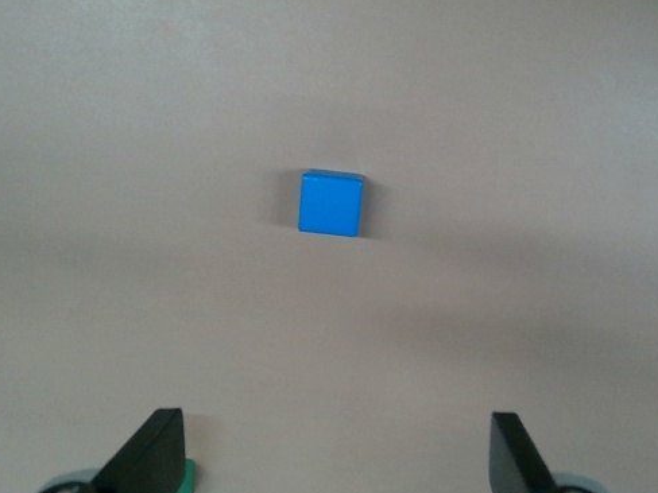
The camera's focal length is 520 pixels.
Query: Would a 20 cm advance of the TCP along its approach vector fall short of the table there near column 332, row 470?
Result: yes
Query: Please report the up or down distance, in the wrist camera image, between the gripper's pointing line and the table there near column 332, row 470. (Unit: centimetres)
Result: down: 23.2
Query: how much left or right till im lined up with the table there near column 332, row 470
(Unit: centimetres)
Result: left: 3.3
